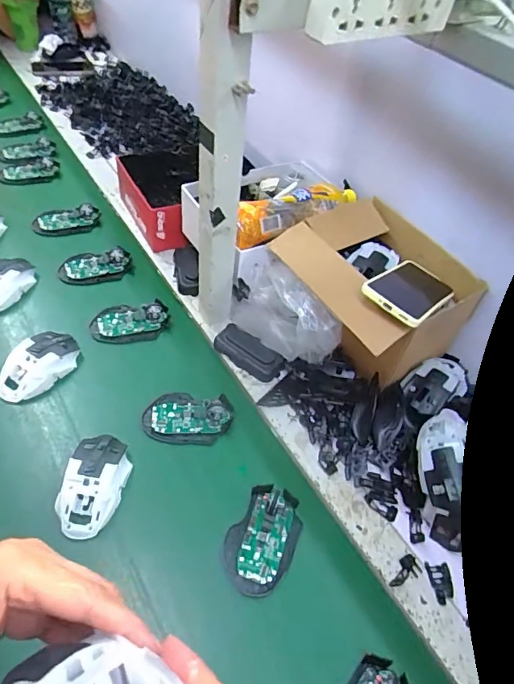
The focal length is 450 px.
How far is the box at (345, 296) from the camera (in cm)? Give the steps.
Edge pixels: (335, 208), (442, 355)
Real size ≈ 25.8 cm
Apparent size = √((442 − 335)² + (355 − 208)²) = 182 px
Distance from the camera = focal length × real size / apparent size = 450 × 25.8 / 182 = 63.8 cm
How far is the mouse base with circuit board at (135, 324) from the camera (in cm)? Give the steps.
Edge pixels: (90, 330), (170, 317)
Real size ≈ 12.5 cm
Apparent size = √((170 − 90)² + (330 − 317)²) = 81 px
Distance from the camera = focal length × real size / apparent size = 450 × 12.5 / 81 = 69.4 cm
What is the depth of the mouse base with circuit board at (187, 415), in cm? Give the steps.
Edge pixels: (142, 418), (234, 418)
Real size ≈ 12.1 cm
Apparent size = 234 − 142 = 92 px
Distance from the camera = focal length × real size / apparent size = 450 × 12.1 / 92 = 59.2 cm
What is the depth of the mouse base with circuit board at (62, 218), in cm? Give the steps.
Edge pixels: (33, 229), (100, 214)
Real size ≈ 12.6 cm
Apparent size = √((100 − 33)² + (229 − 214)²) = 69 px
Distance from the camera = focal length × real size / apparent size = 450 × 12.6 / 69 = 82.2 cm
